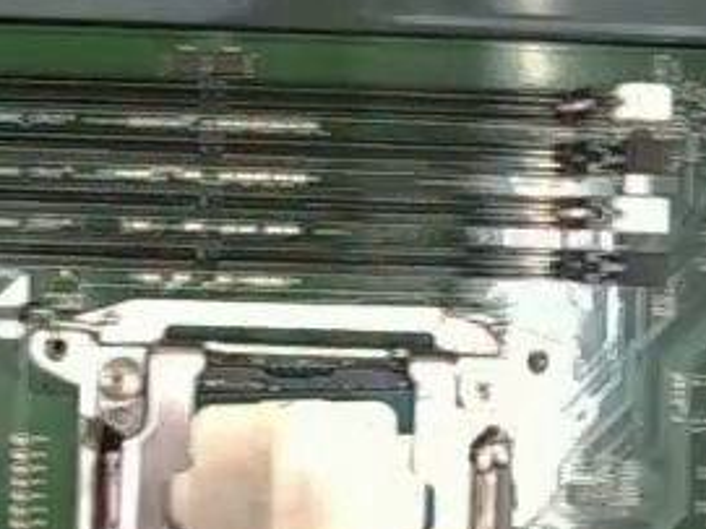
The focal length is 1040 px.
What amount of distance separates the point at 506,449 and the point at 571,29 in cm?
8.2

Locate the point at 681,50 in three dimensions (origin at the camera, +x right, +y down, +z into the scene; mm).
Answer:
(65, -43, 220)

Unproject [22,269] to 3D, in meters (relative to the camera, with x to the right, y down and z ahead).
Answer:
(-0.064, 0.001, 0.195)

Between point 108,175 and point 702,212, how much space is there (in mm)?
119

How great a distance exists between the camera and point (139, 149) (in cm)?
19.8

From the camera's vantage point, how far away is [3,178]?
193mm

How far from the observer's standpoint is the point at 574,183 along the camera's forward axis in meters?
0.21

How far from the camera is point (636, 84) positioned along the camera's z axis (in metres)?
0.20

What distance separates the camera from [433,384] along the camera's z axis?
0.676 feet

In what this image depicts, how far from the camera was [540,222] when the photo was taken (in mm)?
212

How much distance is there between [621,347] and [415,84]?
67 mm

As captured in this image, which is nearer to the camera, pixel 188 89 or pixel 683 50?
pixel 188 89

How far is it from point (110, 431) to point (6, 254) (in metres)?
0.04

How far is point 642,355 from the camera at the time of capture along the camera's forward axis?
0.22m

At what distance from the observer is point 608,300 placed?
219mm

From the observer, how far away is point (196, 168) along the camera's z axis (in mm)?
200

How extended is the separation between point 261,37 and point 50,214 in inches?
2.14

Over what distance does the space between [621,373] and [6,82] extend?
13.5 centimetres

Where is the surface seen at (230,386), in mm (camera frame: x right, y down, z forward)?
(-24, 23, 199)
